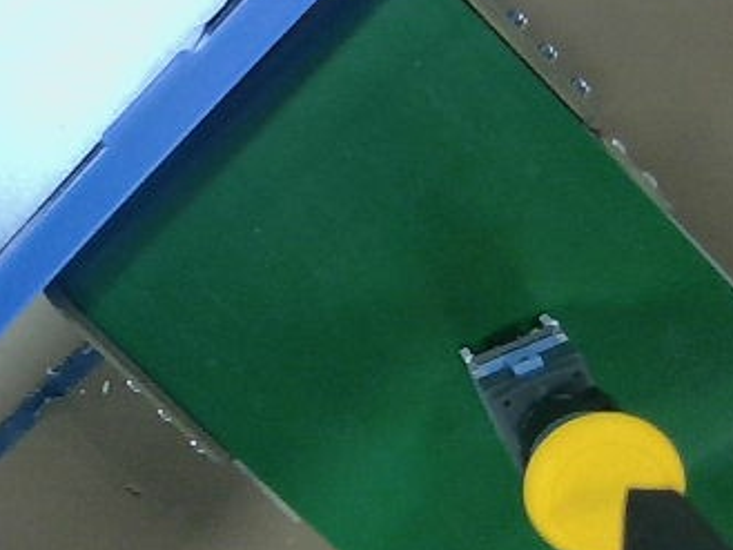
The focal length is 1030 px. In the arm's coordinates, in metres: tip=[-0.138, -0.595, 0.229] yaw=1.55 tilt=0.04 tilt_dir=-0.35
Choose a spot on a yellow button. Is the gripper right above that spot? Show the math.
Yellow button: at (600, 455)
Spot straight below the gripper: (266, 268)
Offset right in the picture ≈ 0.073 m
Offset up in the picture ≈ -0.023 m
Picture right, in the arm's axes = (cos(yaw), sin(yaw)) = (cos(1.55), sin(1.55)) = (0.021, 1.000)
Picture up, in the arm's axes = (-sin(yaw), cos(yaw)) = (-1.000, 0.021)
Move = offset right × picture right + offset up × picture up = 0.073 × (0.021, 1.000) + (-0.023) × (-1.000, 0.021) = (0.025, 0.073) m
New position = tip + move = (-0.138, -0.595) + (0.025, 0.073) = (-0.113, -0.522) m
Distance to move = √(0.025² + 0.073²) = 0.077 m
Lined up (within 0.02 m)? 0.077 ≥ 0.02, so no
